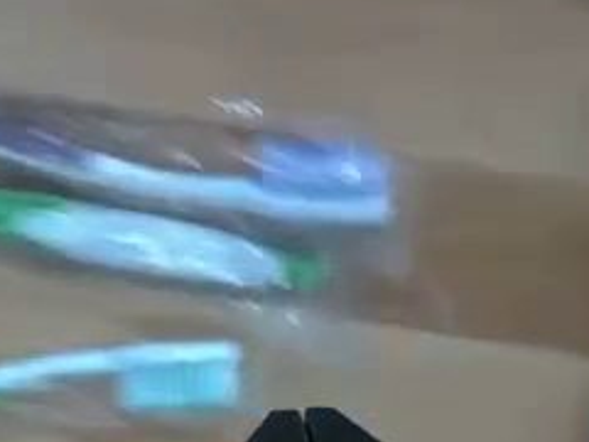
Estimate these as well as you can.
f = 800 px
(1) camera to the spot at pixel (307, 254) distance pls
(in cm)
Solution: 19.0 centimeters.
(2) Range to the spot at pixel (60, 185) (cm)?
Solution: 18.2 centimeters.
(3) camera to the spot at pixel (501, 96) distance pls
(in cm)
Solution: 17.8 centimeters.
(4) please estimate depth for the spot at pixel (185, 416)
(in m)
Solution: 0.211 meters.
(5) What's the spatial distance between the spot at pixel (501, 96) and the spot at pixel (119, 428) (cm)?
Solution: 13.0 centimeters.
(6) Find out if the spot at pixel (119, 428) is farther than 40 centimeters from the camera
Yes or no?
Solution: No.
